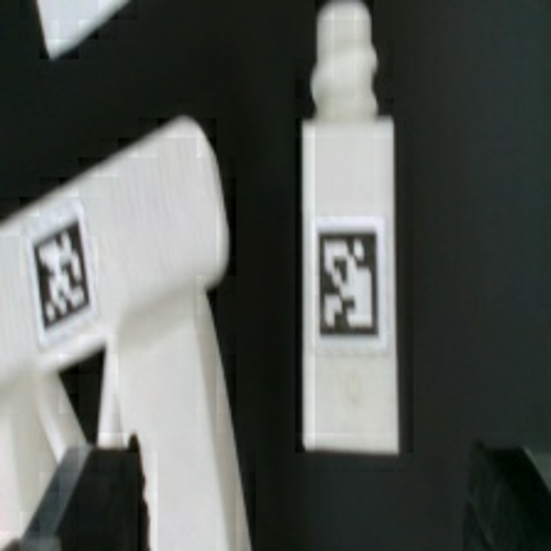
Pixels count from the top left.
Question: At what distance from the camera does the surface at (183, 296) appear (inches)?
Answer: Approximately 5.5 inches.

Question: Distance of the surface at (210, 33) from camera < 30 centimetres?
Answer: Yes.

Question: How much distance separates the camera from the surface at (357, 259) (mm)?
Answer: Approximately 131 millimetres.

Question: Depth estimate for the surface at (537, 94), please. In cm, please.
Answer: Approximately 15.6 centimetres.

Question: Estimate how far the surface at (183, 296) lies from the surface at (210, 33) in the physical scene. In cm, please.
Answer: Approximately 7.1 centimetres.

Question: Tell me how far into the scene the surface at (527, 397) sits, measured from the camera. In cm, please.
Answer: Approximately 15.1 centimetres.

